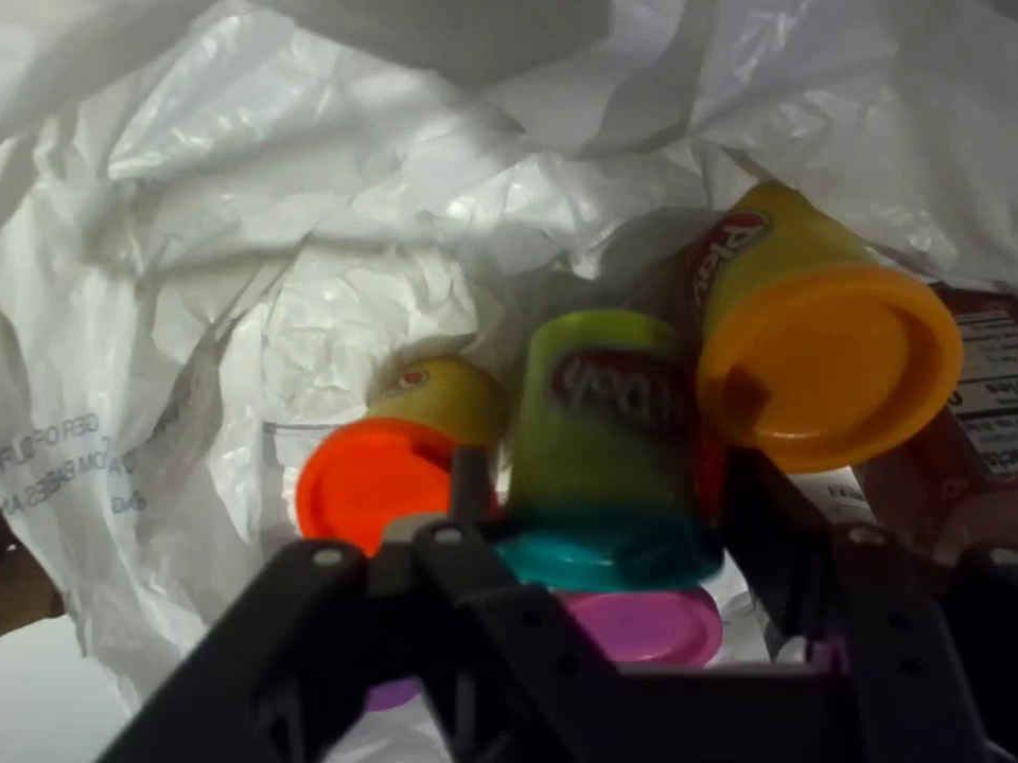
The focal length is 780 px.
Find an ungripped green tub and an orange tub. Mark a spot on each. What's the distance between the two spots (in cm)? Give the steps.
Ungripped green tub: pixel (603, 436), depth ≈ 16.2 cm
Orange tub: pixel (830, 367), depth ≈ 16.2 cm
Difference across the image ≈ 4.9 cm
Depth difference = 16.2 - 16.2 = 0.0 cm
Total distance = √(difference across the image² + depth difference²) = √(4.9² + 0.0²) = 4.9 cm
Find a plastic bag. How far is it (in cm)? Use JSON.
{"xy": [362, 176], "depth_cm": 17.1}
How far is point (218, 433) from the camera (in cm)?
23.0
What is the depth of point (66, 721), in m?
0.397
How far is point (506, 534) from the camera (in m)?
0.155
